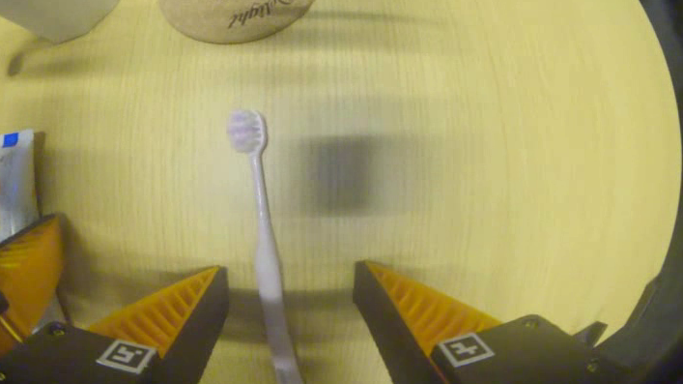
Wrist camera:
Along the viewing direction, how far away is point column 359, row 26? A rough figure will do.
Its depth is about 0.12 m.
need distance point column 173, row 132 to point column 213, row 234
A rough figure will do.
0.05 m
How much distance separates the camera from point column 173, row 132? A rough figure will do.
It's about 0.11 m away.
